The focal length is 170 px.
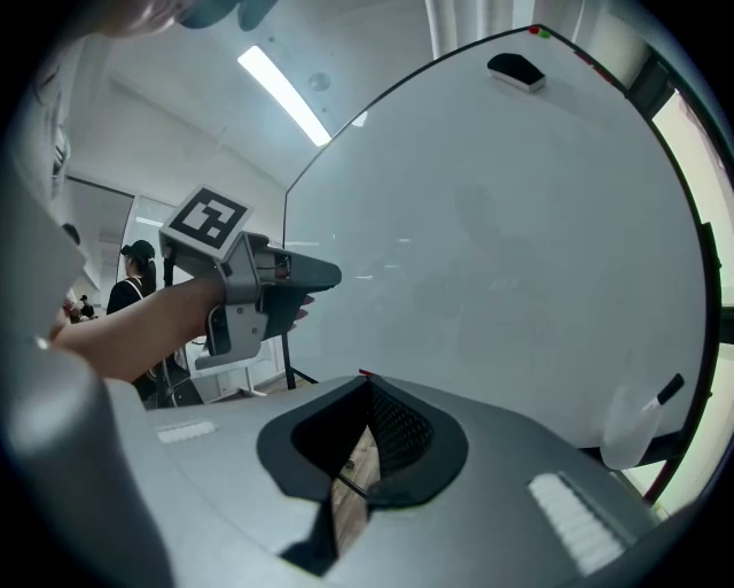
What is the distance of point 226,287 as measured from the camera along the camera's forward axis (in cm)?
11.4

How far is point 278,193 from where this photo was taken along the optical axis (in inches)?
103.09

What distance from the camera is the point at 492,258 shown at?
224mm

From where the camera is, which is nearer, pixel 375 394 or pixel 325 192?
pixel 375 394

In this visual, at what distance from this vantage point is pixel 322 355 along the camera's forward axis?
1.741 ft

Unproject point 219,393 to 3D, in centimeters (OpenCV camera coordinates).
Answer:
(-184.9, 127.2, 156.0)

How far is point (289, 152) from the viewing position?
196.5cm

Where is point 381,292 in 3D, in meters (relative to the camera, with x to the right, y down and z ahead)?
(0.027, 0.003, 0.370)

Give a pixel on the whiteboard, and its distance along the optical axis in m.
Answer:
(517, 265), 0.199 m

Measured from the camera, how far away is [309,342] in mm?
592

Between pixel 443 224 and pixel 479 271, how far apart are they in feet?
0.334

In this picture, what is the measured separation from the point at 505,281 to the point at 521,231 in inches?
3.04

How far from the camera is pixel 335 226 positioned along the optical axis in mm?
484

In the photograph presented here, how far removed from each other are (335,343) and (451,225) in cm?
41.4

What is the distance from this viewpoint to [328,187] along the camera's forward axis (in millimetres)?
516

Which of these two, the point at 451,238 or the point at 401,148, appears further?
the point at 401,148

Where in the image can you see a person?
(135, 276)

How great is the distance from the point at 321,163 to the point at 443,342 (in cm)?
70.4

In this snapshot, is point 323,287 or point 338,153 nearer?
point 323,287
